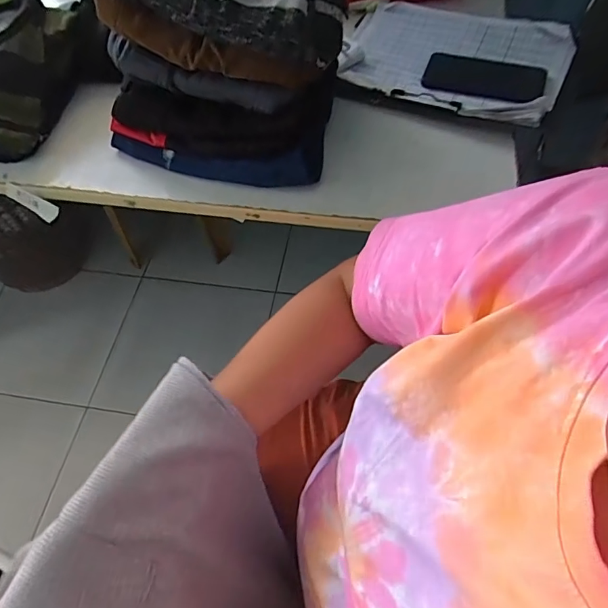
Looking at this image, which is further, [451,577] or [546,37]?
[546,37]

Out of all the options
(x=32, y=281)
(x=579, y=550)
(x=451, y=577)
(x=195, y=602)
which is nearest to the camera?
(x=579, y=550)

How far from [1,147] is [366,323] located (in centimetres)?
52.3

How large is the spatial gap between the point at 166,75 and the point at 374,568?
1.755 feet

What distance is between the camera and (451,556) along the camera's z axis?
0.267 meters

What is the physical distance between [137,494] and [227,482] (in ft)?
0.251

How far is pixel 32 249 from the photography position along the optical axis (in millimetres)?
1235

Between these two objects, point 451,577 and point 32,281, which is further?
point 32,281

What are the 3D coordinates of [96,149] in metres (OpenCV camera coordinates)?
(-0.283, -0.210, 0.647)

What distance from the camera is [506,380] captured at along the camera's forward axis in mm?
263

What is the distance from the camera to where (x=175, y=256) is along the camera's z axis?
1.379 m

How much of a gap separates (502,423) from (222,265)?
3.852 ft

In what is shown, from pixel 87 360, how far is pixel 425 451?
1.298 metres

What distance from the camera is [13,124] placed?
60.5 centimetres

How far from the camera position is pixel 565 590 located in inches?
8.19

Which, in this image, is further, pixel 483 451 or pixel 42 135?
pixel 42 135

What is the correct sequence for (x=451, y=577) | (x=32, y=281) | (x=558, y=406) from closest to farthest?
(x=558, y=406)
(x=451, y=577)
(x=32, y=281)

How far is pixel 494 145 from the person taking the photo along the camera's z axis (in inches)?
24.14

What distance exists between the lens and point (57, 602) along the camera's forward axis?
307mm

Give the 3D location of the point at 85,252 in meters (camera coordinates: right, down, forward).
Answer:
(-0.600, -0.140, 1.306)

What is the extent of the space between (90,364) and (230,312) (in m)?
0.434

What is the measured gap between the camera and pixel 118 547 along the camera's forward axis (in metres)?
0.331

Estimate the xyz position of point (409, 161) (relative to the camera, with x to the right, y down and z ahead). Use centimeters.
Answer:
(14.3, -19.2, 64.1)
